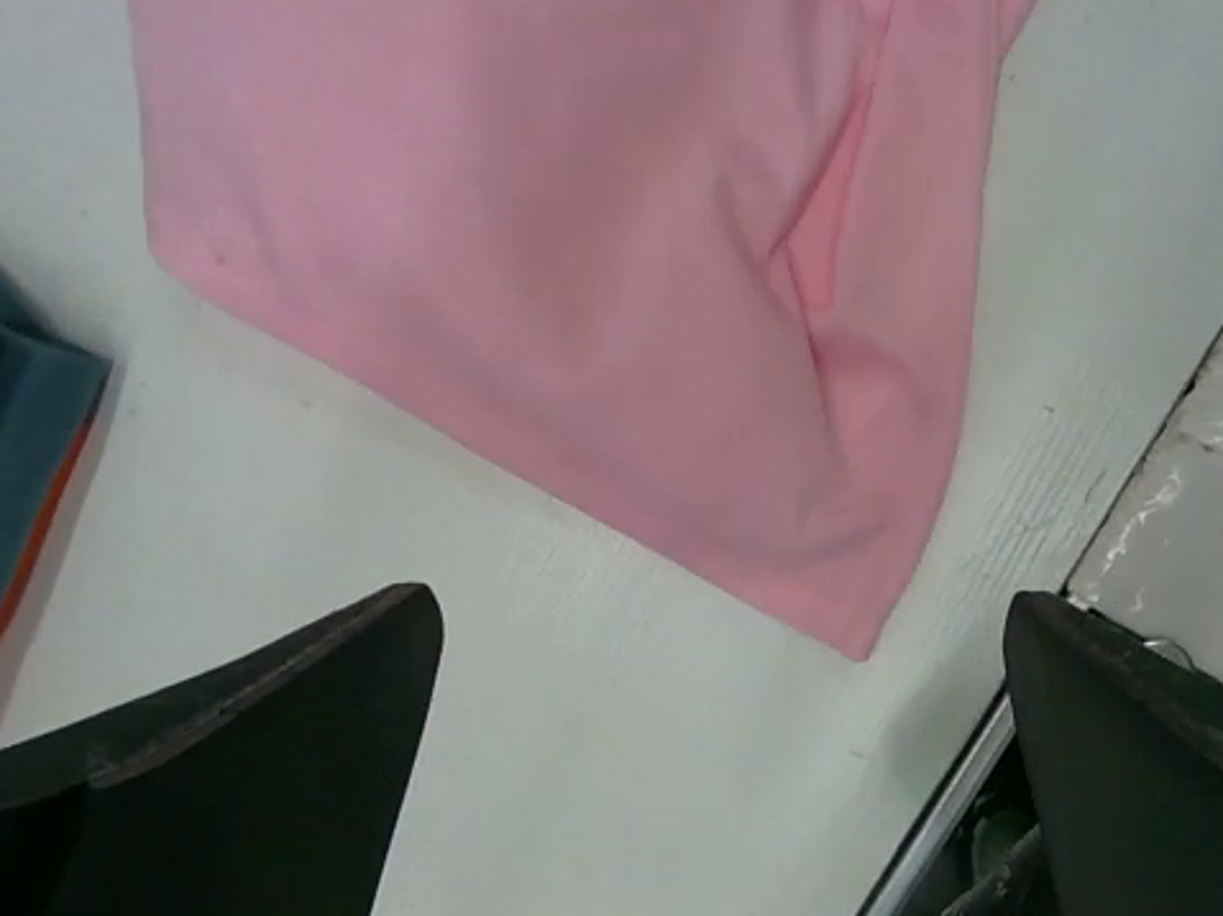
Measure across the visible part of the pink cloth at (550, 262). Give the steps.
Actual span ≈ 34.9 cm
Opposite edges: (165, 262), (976, 262)
Span in pixels = 976 - 165 = 811 px
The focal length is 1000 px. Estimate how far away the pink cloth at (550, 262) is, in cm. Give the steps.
Distance from the camera = focal length * actual span / span in pixels = 1000 * 34.9 / 811 = 43.0 cm
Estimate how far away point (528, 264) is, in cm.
41.8
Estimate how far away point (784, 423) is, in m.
0.42
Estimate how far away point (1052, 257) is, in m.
0.40
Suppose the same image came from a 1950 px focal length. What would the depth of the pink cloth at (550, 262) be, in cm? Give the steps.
Distance from the camera = focal length * actual span / span in pixels = 1950 * 34.9 / 811 = 83.9 cm
